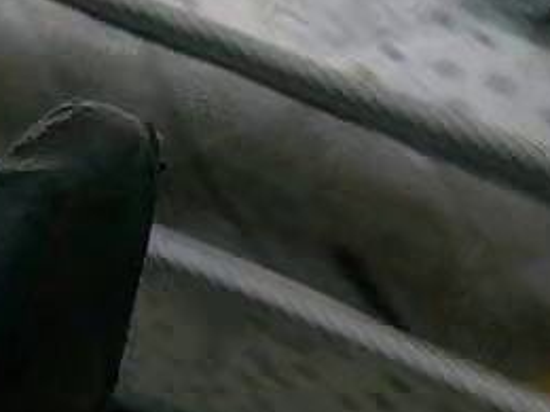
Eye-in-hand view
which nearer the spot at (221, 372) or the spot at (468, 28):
The spot at (468, 28)
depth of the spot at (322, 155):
9.9 in
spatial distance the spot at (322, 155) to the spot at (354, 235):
1.0 in
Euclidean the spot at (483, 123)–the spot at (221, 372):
5.9 in
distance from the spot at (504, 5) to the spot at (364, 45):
2.1 in
